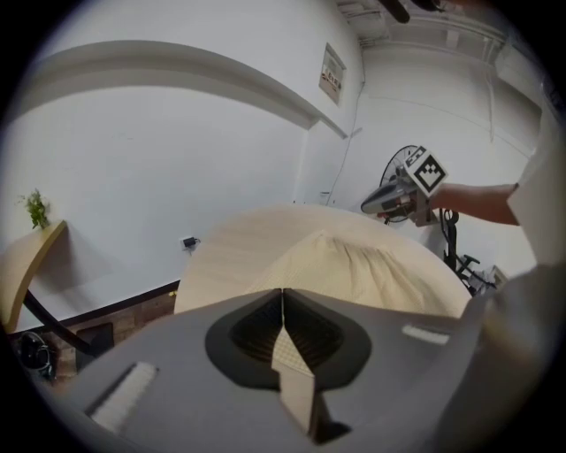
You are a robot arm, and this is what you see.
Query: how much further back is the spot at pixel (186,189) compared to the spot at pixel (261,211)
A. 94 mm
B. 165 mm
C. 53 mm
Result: A.
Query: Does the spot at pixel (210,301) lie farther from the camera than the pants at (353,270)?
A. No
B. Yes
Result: A.
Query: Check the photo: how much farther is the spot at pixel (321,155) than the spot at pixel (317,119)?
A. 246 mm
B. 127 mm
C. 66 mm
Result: A.
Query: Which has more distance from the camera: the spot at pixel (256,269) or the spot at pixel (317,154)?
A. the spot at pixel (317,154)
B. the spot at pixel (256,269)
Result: A.
